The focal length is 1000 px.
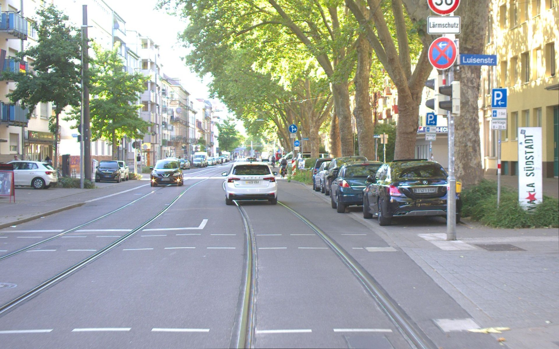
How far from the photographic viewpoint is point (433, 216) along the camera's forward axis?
2205 cm

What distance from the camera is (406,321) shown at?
9384mm

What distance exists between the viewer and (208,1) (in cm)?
6336

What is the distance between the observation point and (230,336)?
8645mm

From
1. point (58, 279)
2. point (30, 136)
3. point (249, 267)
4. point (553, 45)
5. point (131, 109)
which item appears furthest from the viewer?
point (131, 109)

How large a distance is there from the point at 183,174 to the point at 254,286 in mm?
44499

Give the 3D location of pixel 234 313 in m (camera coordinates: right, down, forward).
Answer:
(-0.43, 1.41, 9.94)

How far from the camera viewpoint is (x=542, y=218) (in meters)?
20.9

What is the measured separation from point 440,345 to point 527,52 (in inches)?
2150

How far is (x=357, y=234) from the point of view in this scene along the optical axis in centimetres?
1998

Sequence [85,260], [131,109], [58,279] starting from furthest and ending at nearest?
[131,109], [85,260], [58,279]

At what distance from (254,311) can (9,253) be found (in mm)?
7591

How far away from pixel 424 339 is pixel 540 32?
51.8 m

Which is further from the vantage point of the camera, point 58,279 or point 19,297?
point 58,279

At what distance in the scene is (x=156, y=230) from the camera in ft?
70.6

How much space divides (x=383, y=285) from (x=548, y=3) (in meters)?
48.7

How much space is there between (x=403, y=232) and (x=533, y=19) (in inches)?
1683

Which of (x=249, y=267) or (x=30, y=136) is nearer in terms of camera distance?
(x=249, y=267)

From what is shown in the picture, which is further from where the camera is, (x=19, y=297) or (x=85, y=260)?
(x=85, y=260)

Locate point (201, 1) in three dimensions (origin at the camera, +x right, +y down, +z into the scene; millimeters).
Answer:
(-4500, -10047, 59374)

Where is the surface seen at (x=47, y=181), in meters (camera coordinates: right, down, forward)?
(-11.68, 0.53, 50.58)

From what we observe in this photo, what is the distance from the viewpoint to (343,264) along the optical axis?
1475 cm

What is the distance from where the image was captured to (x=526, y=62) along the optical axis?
2462 inches
